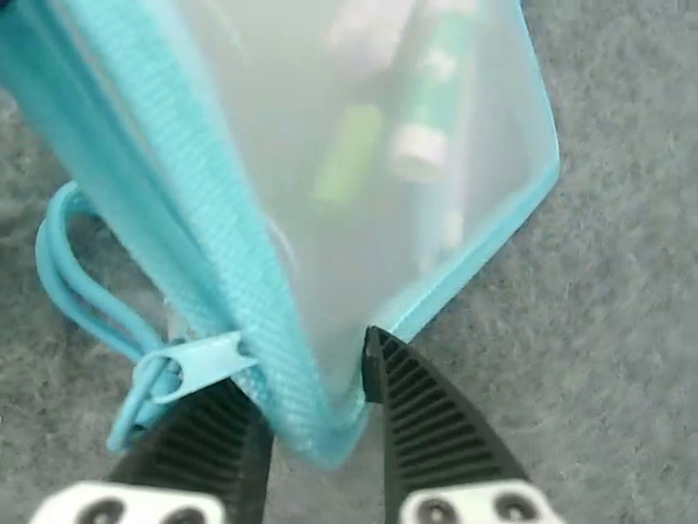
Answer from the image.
the spot at pixel [382, 39] range from camera:
19.4 centimetres
the spot at pixel [60, 328] z distance from camera:
18.2 centimetres
the spot at pixel [44, 207] or the pouch at [316, 430] in front:
The pouch at [316, 430]
